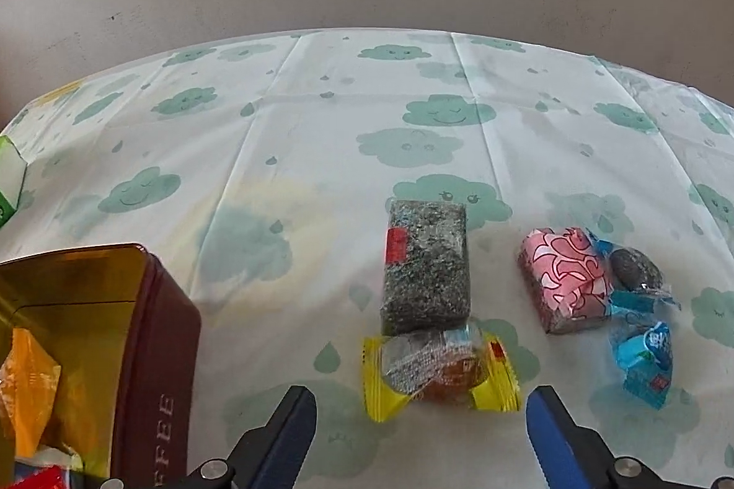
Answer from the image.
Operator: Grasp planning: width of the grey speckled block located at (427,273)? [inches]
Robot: 1.4 in.
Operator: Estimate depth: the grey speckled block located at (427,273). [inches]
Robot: 6.1 in.
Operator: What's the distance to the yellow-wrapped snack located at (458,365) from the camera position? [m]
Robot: 0.139 m.
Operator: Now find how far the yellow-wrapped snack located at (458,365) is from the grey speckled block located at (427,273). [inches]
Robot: 1.6 in.
